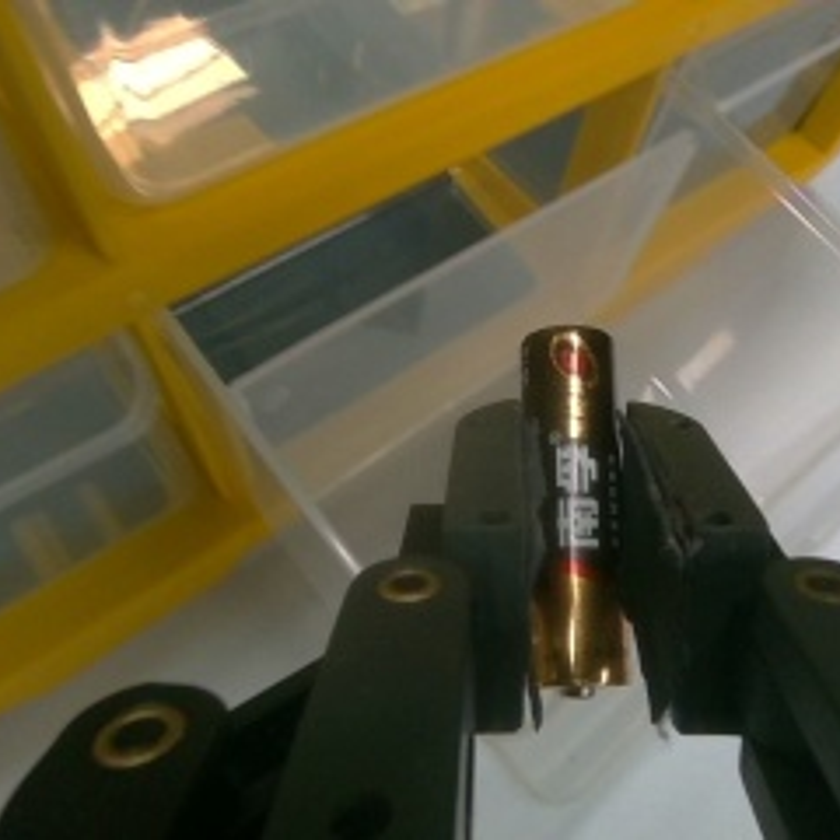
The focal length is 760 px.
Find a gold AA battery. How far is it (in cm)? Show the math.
Location: (565, 351)
Endpoints: (566, 326), (581, 694)
Span in pixels = sqrt((581 - 566)^2 + (694 - 326)^2) = 368 px
Real span ≈ 4.8 cm
Depth = focal length * real span / span in pixels = 760 * 4.8 / 368 = 9.9 cm
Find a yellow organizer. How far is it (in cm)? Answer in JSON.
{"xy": [43, 162], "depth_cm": 9.1}
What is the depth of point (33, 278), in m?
0.100
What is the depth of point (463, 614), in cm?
6.6
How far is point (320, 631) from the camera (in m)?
0.201
